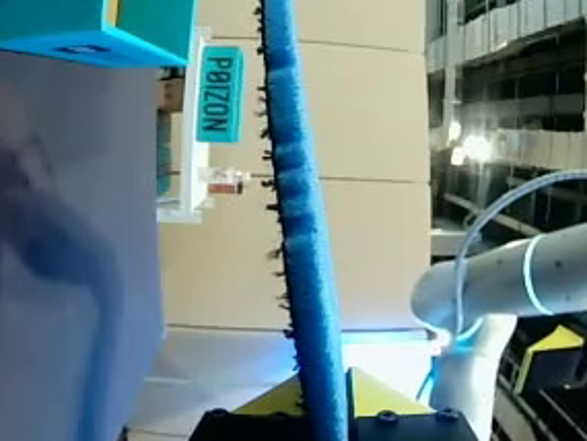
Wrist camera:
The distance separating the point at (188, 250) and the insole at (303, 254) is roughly 88 in.
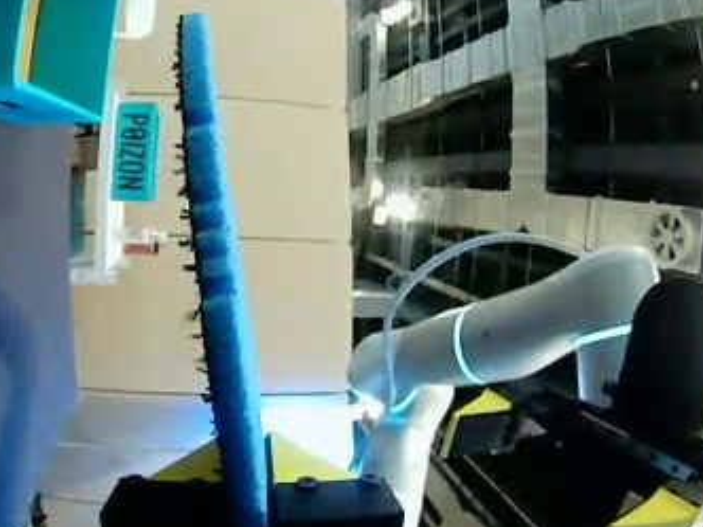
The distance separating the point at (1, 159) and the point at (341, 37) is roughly 96 in.
